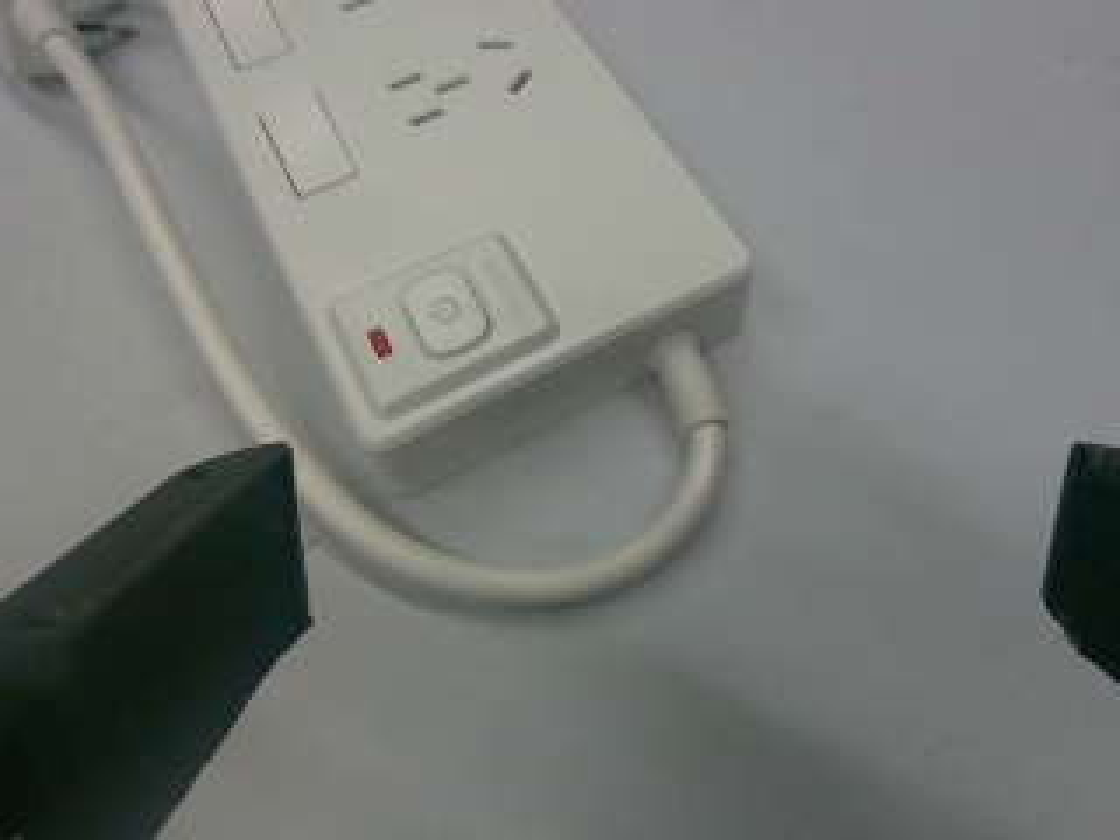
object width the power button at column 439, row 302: 1.3 cm
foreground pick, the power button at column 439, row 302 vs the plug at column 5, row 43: The power button
